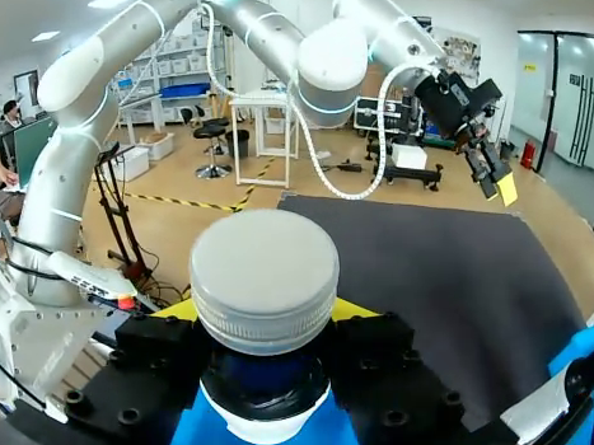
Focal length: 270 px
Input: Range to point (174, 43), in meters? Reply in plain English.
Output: Along the camera's viewing axis, point (174, 43) is 3.219 meters out.
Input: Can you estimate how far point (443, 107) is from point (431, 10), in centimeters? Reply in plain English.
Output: Taking depth into account, point (431, 10) and point (443, 107) are 442.6 centimeters apart.
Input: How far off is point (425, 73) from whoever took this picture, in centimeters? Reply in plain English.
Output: The depth of point (425, 73) is 28.0 centimeters.
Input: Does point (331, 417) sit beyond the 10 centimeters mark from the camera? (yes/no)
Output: yes
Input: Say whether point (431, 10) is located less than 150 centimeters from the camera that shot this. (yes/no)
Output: no
